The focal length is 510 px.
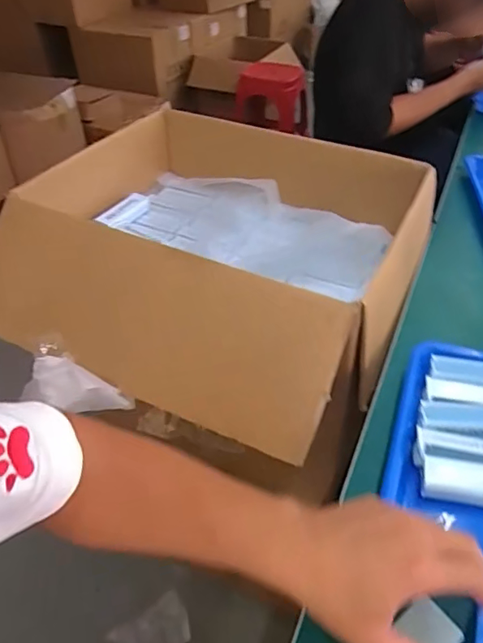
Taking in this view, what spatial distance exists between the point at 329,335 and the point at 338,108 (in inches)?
38.79

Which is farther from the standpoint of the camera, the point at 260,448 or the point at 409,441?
the point at 260,448

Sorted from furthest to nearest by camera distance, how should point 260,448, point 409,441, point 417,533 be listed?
point 260,448 > point 409,441 > point 417,533

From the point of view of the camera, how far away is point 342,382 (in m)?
0.56

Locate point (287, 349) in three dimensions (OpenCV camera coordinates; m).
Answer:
(0.050, 0.029, 0.537)

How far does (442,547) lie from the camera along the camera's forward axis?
1.086ft

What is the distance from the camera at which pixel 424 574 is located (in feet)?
1.03

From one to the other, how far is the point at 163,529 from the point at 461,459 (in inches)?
10.68

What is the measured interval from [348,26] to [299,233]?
716mm

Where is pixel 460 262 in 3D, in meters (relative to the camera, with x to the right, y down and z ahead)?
(0.338, -0.092, 0.758)

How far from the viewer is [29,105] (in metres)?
1.85

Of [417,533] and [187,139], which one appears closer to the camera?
[417,533]

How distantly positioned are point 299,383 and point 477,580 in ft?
0.80

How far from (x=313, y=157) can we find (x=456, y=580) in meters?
0.66

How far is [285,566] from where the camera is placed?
1.095 feet

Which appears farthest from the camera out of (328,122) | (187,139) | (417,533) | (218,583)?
(328,122)

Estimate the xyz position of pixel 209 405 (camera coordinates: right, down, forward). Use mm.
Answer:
(-34, 91, 573)

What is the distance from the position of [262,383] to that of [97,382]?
177 millimetres

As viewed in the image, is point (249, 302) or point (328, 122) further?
point (328, 122)

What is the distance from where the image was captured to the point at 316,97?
1337mm

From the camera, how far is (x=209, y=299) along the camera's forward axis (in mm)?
574

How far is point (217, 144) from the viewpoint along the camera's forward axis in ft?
2.92

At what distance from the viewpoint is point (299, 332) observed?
1.741 feet
